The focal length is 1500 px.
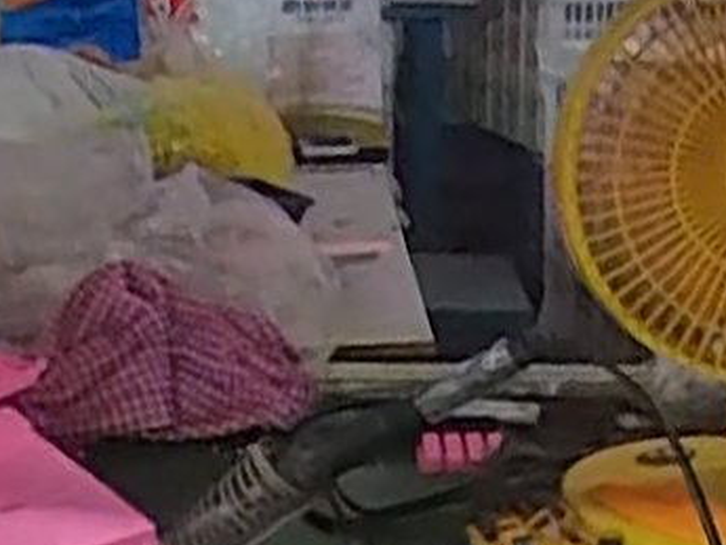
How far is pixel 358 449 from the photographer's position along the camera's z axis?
639 millimetres

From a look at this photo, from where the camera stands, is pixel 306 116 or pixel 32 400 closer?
pixel 32 400

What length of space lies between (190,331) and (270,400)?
0.256 ft

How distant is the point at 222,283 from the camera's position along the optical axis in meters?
1.158

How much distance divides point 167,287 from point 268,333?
0.081 metres

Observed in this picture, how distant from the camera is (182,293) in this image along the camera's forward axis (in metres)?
1.078

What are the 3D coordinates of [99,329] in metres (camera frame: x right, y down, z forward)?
(-0.176, 0.038, 1.025)

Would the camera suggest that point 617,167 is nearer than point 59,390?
Yes

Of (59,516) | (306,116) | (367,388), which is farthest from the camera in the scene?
(306,116)

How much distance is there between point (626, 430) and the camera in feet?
3.227

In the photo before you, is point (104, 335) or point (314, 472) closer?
point (314, 472)

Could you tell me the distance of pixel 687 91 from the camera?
2.435ft

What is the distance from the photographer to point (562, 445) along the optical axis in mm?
945

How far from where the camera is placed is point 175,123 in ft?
5.102

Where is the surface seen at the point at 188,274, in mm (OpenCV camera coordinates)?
(-130, 1, 1132)

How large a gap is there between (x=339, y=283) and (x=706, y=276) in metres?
0.548

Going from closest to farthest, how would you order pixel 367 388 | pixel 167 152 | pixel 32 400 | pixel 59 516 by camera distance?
pixel 59 516
pixel 32 400
pixel 367 388
pixel 167 152

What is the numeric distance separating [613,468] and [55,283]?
1.423 feet

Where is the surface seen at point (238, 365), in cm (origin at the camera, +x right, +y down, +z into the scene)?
(-8.2, 6.1, 100.7)

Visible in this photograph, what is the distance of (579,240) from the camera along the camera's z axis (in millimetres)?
748

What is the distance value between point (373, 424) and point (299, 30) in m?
1.416

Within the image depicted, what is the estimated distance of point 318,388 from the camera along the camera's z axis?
3.400ft

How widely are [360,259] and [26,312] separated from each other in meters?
0.331
